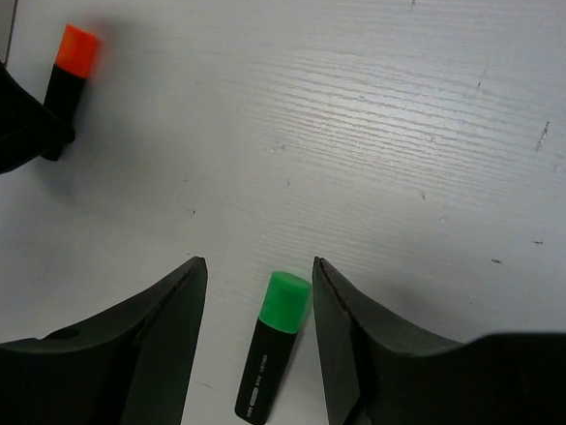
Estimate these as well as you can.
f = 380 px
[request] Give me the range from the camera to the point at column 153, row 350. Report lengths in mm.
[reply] 83 millimeters
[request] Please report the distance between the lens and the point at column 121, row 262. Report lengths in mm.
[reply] 294 millimeters
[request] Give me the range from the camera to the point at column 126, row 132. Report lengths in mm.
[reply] 288 millimeters
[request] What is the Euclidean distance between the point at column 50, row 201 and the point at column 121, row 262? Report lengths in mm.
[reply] 90 millimeters
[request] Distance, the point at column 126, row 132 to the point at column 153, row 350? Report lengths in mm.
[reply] 242 millimeters
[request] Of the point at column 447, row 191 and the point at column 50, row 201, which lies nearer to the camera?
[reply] the point at column 447, row 191
